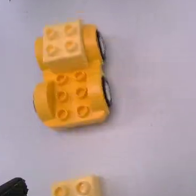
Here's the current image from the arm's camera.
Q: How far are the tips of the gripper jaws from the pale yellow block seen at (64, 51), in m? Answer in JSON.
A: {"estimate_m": 0.125}
